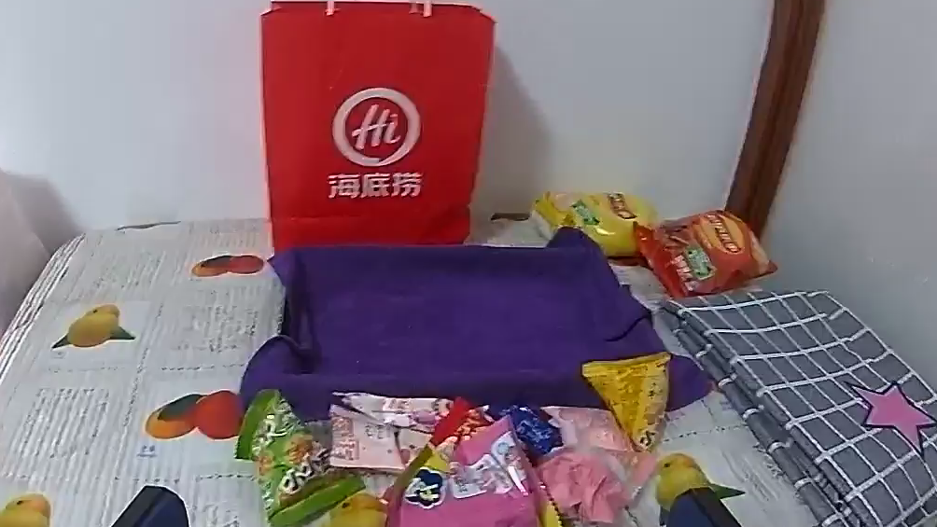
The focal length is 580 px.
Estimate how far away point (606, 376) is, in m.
0.432
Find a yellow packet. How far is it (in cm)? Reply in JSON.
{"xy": [633, 385], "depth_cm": 41.4}
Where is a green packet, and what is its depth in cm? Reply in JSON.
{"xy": [296, 478], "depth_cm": 35.1}
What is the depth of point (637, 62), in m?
0.668
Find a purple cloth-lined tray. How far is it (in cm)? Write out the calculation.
Position in the image: (477, 322)
Edge pixels: (283, 330), (649, 314)
Size in the image = √((649 − 283)² + (330 − 314)²) = 366 px
Actual size ≈ 33.3 cm
Distance from the camera = focal length × actual size ÷ size in the image = 580 × 33.3 ÷ 366 = 52.8 cm
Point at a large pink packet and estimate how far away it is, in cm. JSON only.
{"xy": [462, 524], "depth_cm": 30.6}
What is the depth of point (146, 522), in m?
0.091
